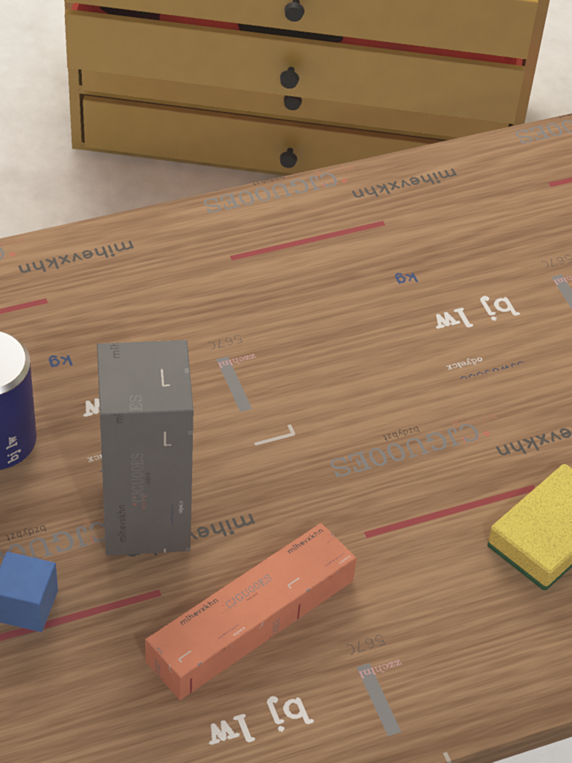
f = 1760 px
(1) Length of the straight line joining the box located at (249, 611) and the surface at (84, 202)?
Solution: 4.6ft.
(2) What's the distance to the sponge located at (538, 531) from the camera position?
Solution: 4.9ft.
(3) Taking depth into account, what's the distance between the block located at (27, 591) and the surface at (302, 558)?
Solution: 0.7ft.
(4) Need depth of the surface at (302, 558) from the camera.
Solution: 4.8ft.
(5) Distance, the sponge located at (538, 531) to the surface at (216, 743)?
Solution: 1.1ft.
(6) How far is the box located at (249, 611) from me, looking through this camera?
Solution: 4.7ft.
